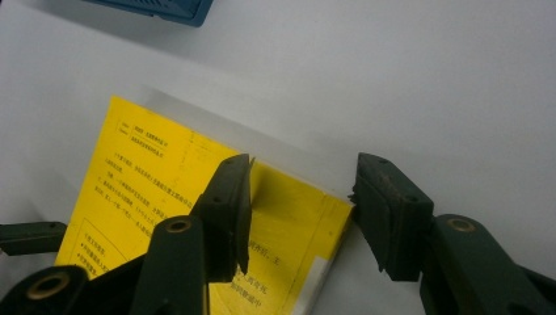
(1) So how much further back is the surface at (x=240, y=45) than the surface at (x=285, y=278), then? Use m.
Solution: 0.05 metres.
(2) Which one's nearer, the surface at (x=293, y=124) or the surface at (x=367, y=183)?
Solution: The surface at (x=367, y=183).
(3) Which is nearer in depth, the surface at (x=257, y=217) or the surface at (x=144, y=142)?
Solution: The surface at (x=257, y=217).
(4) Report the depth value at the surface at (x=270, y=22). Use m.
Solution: 0.14 metres.
